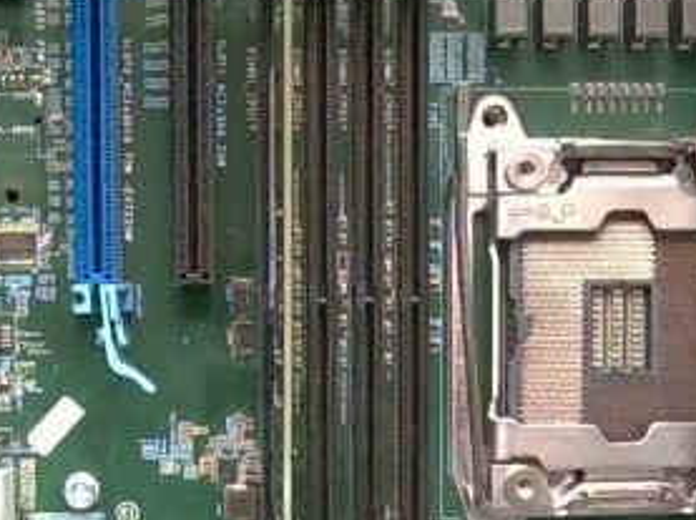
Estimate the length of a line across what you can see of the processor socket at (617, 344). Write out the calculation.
Actual size: about 8.3 cm
Edges: (613, 141), (621, 513)
Size in the image = sqrt((621 - 613)^2 + (513 - 141)^2) = 372 px
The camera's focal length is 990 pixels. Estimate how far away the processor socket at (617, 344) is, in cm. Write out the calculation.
Distance from the camera = focal length * actual size / size in the image = 990 * 8.3 / 372 = 22.1 cm
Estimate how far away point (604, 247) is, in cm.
22.2
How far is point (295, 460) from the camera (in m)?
0.221
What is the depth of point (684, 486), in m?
0.225
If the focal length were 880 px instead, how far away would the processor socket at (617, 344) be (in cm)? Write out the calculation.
Distance from the camera = focal length * actual size / size in the image = 880 * 8.3 / 372 = 19.6 cm
